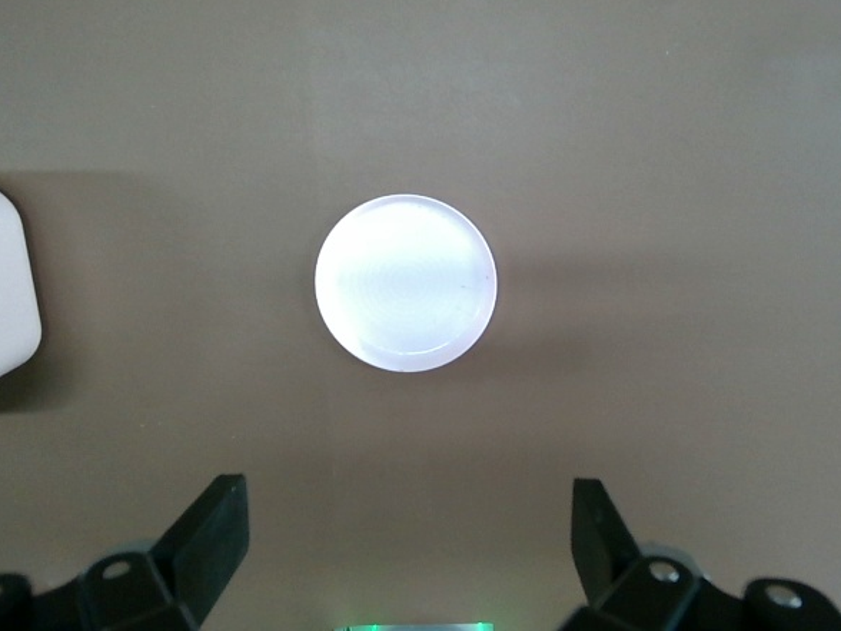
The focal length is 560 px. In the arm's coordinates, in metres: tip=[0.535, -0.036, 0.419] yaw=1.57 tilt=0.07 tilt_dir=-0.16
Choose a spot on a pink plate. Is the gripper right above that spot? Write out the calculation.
Pink plate: at (406, 318)
Where the gripper would land: (443, 271)
Error right in the picture ≈ -0.039 m
Error up in the picture ≈ -0.050 m
Picture right, in the arm's axes = (cos(yaw), sin(yaw)) = (cos(1.57), sin(1.57)) = (0.001, 1.000)
Picture up, in the arm's axes = (-sin(yaw), cos(yaw)) = (-1.000, 0.001)
Move = error right · picture right + error up · picture up = -0.039 · (0.001, 1.000) + (-0.050) · (-1.000, 0.001) = (0.050, -0.039) m
Target = tip + move = (0.535, -0.036) + (0.050, -0.039) = (0.585, -0.075) m
Distance to move = √(0.050² + (-0.039)²) = 0.063 m
Lined up (within 0.02 m)? 0.063 ≥ 0.02, so no
